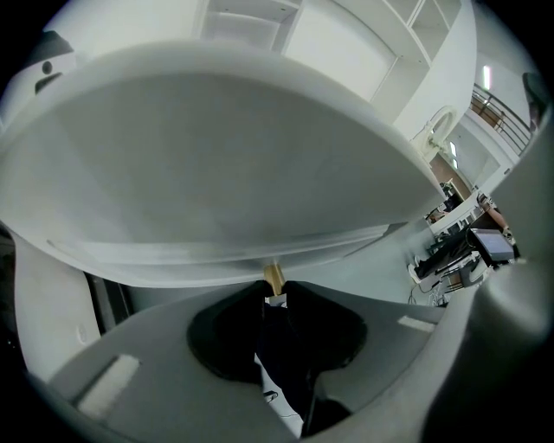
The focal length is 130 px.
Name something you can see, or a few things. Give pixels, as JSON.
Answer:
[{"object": "small tan knob", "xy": [273, 278]}]

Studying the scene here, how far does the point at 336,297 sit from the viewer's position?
6.1 cm

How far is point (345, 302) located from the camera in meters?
0.054
